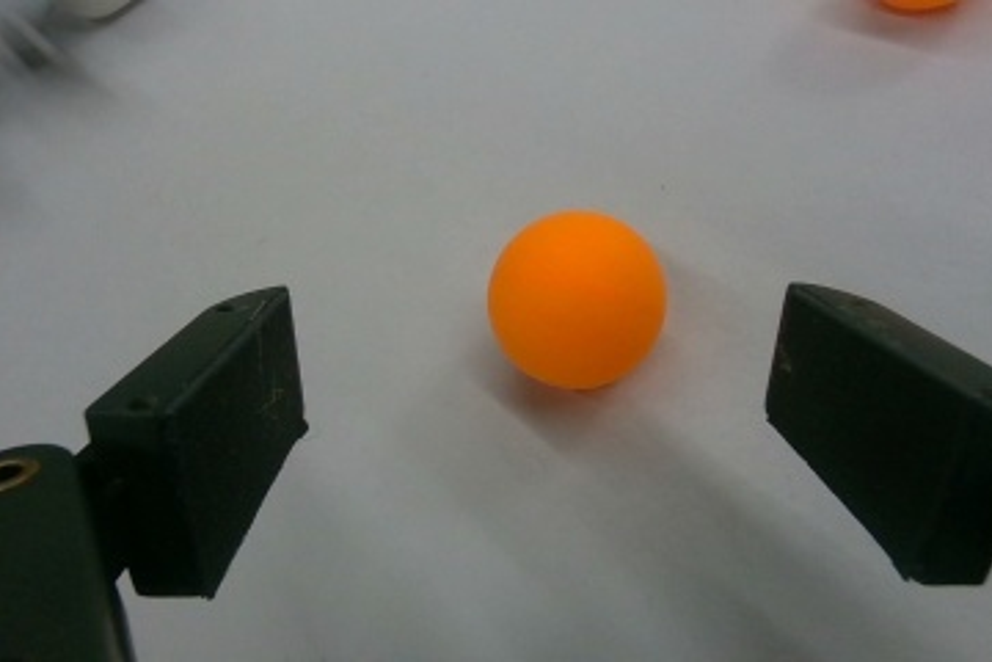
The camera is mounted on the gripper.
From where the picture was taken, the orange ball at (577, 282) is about 12.3cm away.
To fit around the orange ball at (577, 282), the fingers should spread 3.8cm.
